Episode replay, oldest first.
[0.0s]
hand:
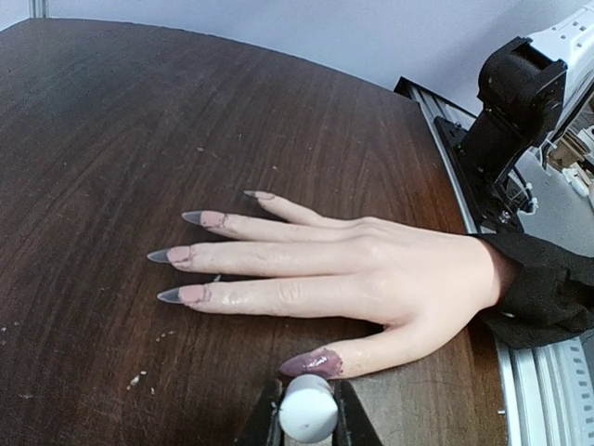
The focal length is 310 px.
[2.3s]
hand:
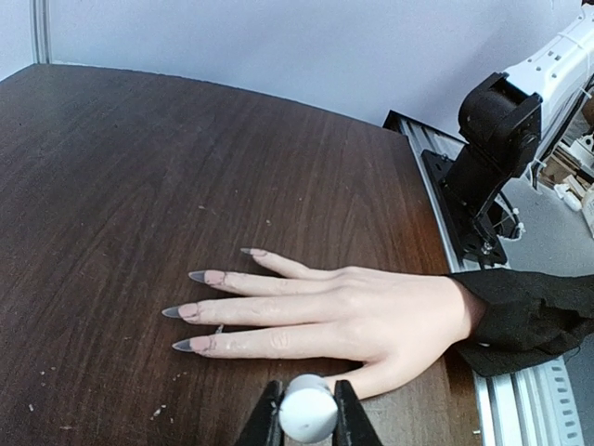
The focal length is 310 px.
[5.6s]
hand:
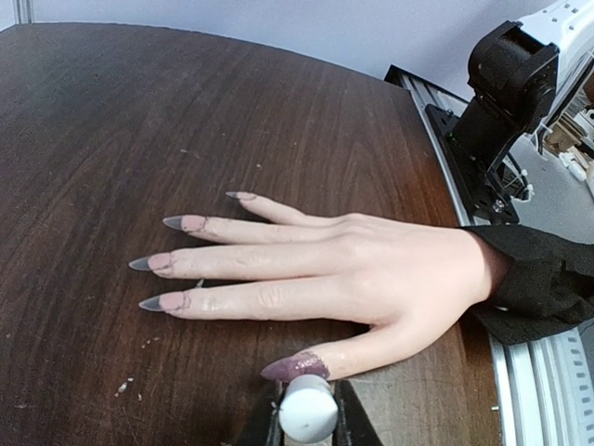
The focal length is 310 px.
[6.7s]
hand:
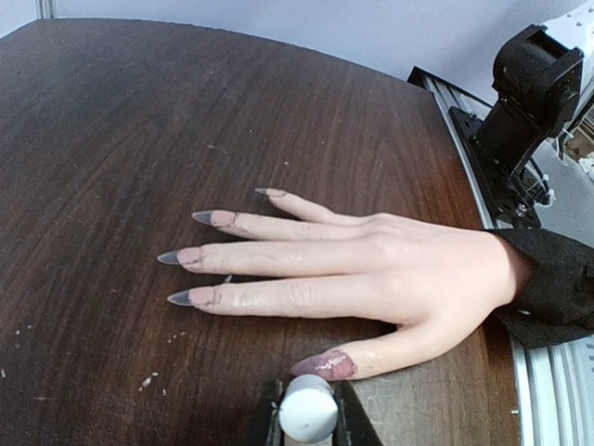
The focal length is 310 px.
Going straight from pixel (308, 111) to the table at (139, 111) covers 14.7 cm.
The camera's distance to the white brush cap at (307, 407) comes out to 7.1 cm.
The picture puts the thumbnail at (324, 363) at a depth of 11.5 cm.
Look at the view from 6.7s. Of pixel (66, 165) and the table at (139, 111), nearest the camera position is pixel (66, 165).
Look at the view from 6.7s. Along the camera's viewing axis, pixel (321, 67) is 34.8 cm out.
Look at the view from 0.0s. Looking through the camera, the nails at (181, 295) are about 11.8 cm away.
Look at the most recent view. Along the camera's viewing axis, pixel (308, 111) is 26.9 cm out.
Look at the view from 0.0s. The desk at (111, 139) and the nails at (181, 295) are 14.6 cm apart.
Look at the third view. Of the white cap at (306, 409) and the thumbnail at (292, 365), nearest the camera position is the white cap.
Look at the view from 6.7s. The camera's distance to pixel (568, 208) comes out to 31.4 cm.
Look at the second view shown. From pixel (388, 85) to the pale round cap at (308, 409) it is 49.9 cm.
